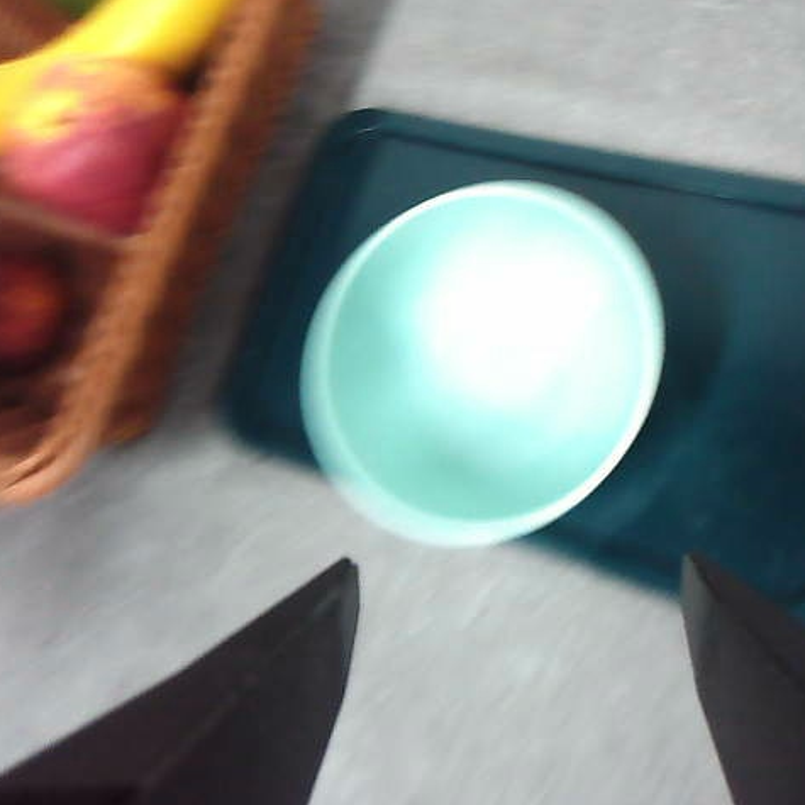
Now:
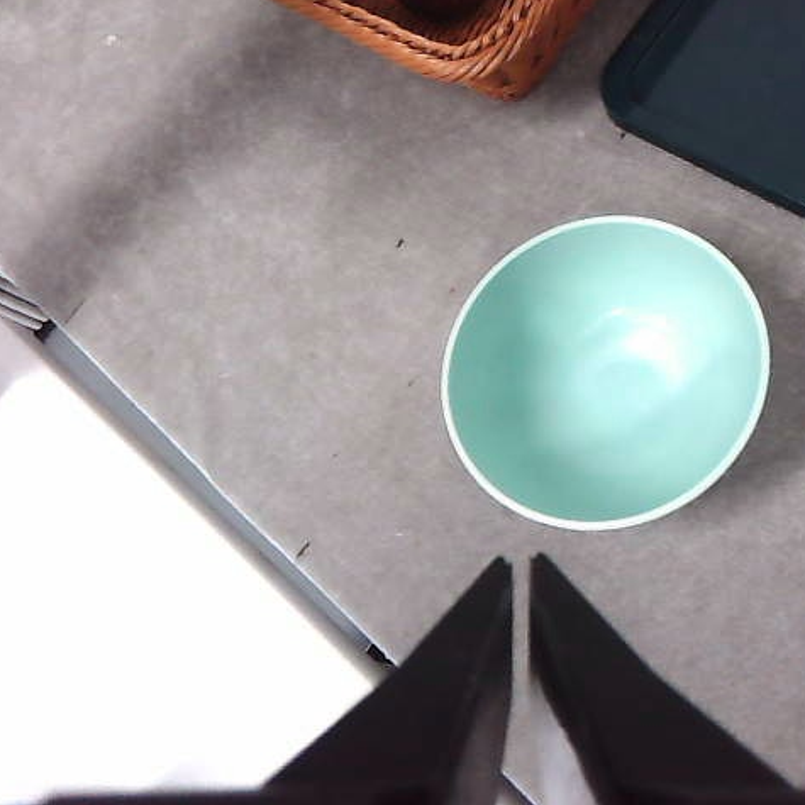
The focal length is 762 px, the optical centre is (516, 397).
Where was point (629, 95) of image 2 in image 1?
[251, 419]
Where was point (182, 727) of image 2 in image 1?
out of view
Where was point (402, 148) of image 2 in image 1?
[26, 520]
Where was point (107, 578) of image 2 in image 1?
out of view
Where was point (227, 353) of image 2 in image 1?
out of view
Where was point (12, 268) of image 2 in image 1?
out of view
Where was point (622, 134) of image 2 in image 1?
[258, 460]
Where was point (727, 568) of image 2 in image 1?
out of view
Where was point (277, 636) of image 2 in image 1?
out of view
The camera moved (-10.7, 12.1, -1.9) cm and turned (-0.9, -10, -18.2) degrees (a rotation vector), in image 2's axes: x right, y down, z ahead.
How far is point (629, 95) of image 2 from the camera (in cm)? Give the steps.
In image 1: (251, 419)
Lens distortion: small
Without the rotation = (251, 419) rotated by (0.9, 10, 18.2) degrees = (399, 347)
Shift in y = 347 − 95 = 252 px
Pixels from centre = 347 − 397 = -50 px
Depth = (focal length × move down − pixels from centre × move ahead) ÷ shift = (762 × 12.1 − (-50) × (-1.9)) ÷ 252 = (9220.2 − 95) ÷ 252 = 9125.2 ÷ 252 = 36.2 cm
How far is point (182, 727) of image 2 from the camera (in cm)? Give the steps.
In image 1: out of view, so can't triangulate
Estimated depth ≈ 35.0 cm
